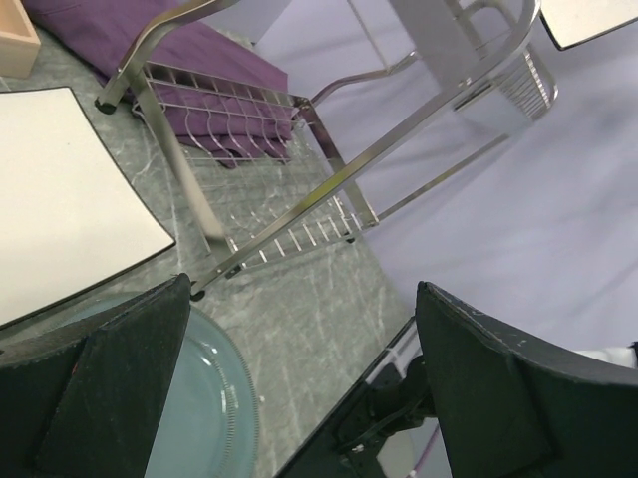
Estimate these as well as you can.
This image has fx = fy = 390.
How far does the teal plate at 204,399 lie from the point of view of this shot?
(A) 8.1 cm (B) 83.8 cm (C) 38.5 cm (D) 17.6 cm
(C) 38.5 cm
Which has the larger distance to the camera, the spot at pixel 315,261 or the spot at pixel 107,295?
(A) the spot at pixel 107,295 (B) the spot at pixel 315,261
(B) the spot at pixel 315,261
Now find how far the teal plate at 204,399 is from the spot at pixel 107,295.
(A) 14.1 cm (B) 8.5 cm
(A) 14.1 cm
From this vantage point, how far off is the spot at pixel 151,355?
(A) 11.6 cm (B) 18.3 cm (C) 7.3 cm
(A) 11.6 cm
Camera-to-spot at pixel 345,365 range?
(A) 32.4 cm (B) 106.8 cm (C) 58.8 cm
(C) 58.8 cm
